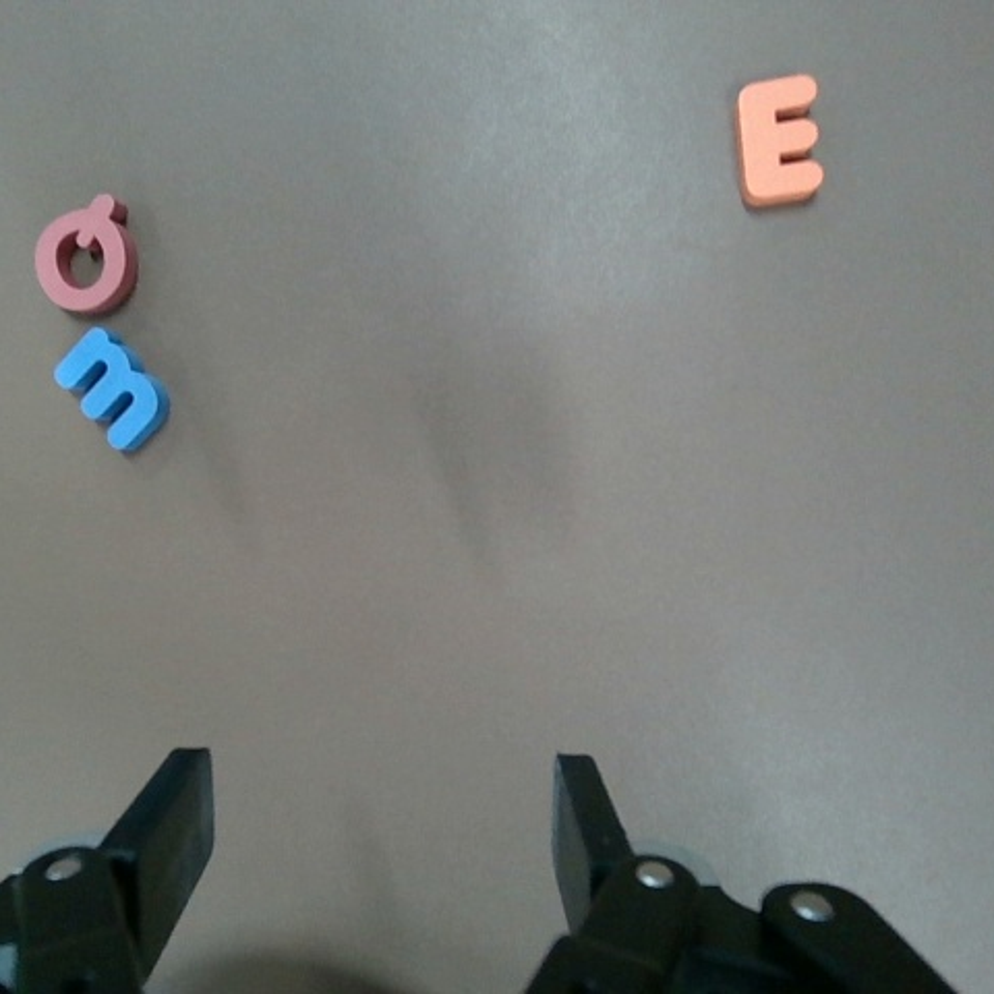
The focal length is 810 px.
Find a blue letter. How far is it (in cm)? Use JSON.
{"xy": [102, 371], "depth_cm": 26.7}
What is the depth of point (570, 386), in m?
0.24
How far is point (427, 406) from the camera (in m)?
0.25
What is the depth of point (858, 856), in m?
0.24
